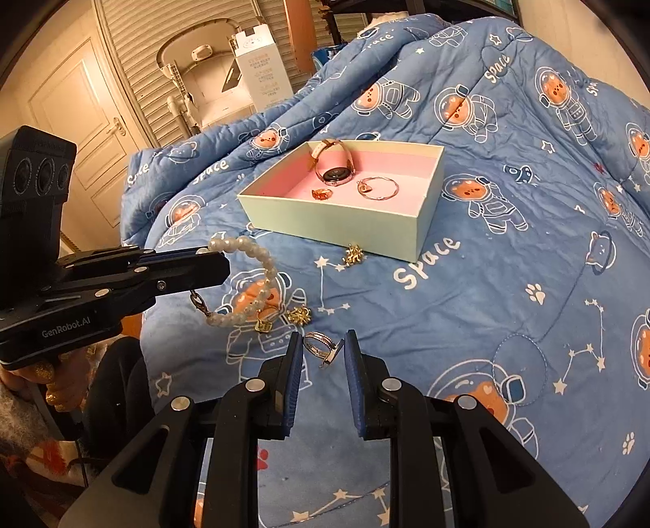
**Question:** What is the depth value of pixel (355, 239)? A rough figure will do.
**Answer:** Approximately 22 centimeters.

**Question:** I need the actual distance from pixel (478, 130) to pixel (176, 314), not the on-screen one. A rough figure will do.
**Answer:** Approximately 47 centimeters.

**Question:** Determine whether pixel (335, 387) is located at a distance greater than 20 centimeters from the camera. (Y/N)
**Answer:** N.

